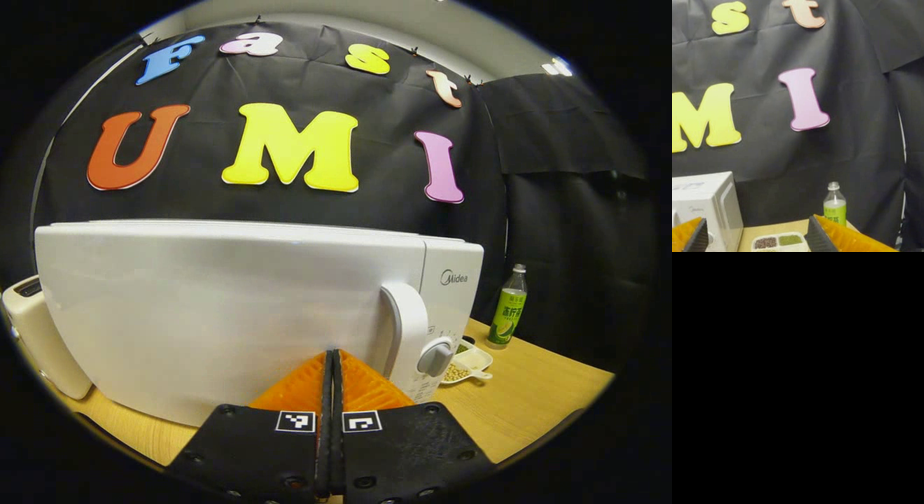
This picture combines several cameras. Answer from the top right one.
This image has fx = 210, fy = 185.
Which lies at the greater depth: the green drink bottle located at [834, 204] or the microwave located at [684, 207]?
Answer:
the green drink bottle
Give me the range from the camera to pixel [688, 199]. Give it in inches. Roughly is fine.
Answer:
14in
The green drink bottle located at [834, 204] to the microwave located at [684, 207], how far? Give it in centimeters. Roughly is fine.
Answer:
35cm
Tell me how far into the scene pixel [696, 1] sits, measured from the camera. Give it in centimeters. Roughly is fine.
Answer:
80cm
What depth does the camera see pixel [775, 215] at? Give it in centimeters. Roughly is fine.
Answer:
72cm
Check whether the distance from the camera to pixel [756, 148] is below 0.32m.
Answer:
no
